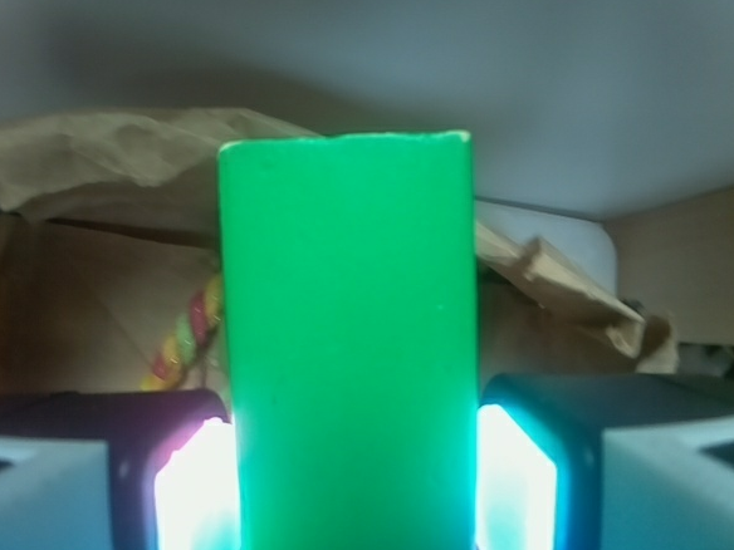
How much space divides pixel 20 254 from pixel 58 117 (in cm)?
13.5

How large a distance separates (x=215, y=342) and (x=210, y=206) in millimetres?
64

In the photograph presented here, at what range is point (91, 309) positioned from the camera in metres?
0.187

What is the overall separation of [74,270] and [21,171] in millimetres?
117

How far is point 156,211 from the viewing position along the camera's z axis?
18.9 centimetres

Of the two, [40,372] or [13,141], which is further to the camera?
[40,372]

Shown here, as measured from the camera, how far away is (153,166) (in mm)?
94

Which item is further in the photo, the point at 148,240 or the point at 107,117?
the point at 148,240

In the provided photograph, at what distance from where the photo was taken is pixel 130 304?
0.189 meters

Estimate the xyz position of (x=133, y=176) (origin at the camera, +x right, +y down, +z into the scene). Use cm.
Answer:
(-5.6, -2.4, 9.4)

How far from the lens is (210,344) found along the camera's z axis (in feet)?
0.600

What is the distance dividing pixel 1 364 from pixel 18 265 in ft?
0.155

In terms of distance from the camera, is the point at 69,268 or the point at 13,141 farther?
the point at 69,268

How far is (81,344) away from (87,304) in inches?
0.76

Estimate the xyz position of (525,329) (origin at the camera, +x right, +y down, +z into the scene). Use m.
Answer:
(0.086, 0.030, 0.230)

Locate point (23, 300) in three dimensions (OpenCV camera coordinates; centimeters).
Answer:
(-16.4, 1.3, 17.9)

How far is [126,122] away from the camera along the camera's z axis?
3.46 inches

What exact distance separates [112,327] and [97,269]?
29 mm

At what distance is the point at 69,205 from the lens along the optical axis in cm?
17.8

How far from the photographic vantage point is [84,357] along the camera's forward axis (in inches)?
7.22

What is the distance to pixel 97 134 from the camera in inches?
3.45
